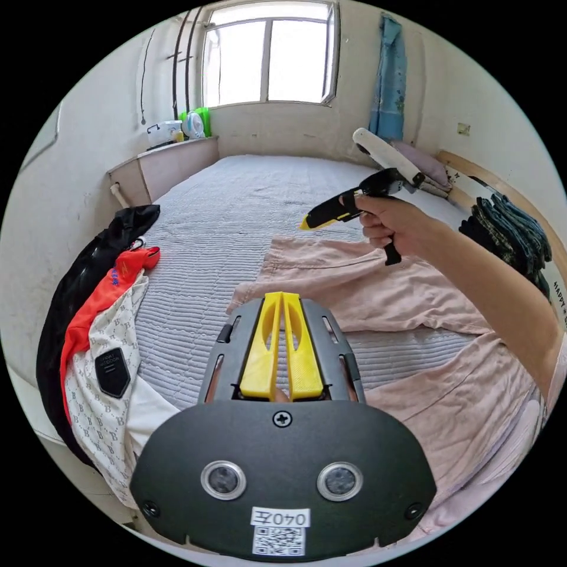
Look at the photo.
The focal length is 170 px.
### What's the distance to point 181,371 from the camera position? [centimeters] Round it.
Approximately 19 cm

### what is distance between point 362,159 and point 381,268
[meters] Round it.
Approximately 1.77 m

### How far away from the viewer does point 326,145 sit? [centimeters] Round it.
Approximately 128 cm

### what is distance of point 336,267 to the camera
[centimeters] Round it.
Approximately 34 cm

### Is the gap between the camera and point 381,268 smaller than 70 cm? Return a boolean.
True

